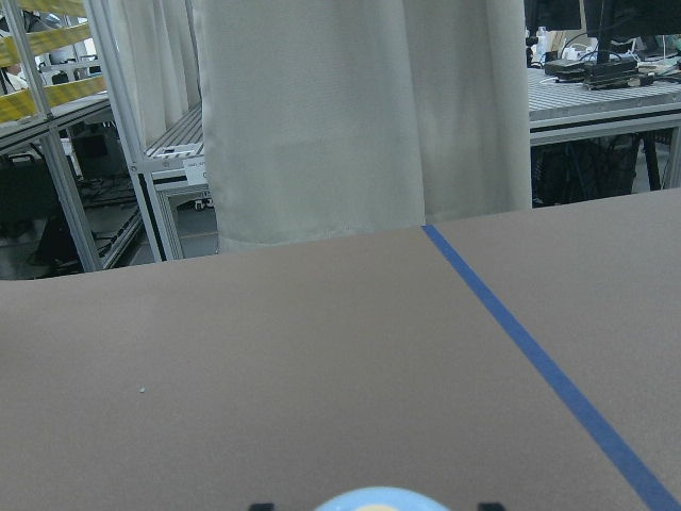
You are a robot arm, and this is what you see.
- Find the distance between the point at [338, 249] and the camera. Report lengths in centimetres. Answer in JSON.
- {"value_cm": 39.7}
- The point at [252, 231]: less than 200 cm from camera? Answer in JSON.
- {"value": true}
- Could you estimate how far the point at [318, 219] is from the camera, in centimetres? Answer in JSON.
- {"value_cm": 100.4}
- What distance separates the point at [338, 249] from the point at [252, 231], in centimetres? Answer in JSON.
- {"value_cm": 60.7}
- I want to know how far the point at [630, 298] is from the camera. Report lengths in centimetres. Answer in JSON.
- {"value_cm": 28.4}
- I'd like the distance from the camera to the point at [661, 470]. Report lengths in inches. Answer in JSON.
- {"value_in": 7.0}
